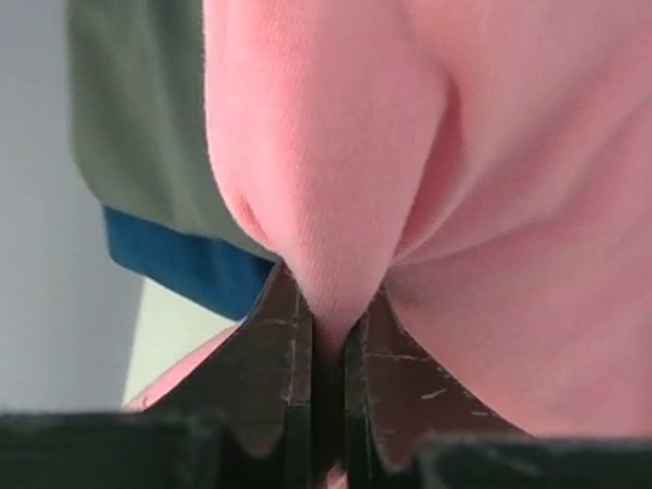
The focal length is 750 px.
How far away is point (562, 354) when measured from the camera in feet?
0.557

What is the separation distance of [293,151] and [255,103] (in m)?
0.011

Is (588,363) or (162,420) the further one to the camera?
(588,363)

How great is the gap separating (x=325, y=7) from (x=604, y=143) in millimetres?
74

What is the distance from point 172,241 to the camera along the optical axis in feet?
1.031

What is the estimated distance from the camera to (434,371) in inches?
3.64

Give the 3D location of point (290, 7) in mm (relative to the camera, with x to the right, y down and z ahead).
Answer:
(-5, -36, 112)

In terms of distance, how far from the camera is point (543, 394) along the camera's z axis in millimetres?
170

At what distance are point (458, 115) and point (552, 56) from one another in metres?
0.024

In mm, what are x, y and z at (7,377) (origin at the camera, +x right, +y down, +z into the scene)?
(-213, 88, 510)

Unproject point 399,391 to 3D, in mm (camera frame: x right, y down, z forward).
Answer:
(8, 16, 86)

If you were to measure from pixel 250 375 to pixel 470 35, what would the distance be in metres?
0.070

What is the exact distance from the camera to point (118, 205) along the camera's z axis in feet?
1.048

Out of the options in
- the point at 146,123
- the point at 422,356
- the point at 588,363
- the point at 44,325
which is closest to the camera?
the point at 422,356

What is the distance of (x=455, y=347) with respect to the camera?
160mm

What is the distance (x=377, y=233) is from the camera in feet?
0.386

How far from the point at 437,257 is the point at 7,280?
1.344 ft

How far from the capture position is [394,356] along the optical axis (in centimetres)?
9.7

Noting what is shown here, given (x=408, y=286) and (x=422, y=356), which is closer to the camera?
(x=422, y=356)

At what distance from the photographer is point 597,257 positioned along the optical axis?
0.167 metres

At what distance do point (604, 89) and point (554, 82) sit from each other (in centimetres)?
1.6

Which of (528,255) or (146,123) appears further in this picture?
(146,123)

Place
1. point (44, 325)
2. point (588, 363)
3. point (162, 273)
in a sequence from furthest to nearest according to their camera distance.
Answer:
1. point (44, 325)
2. point (162, 273)
3. point (588, 363)
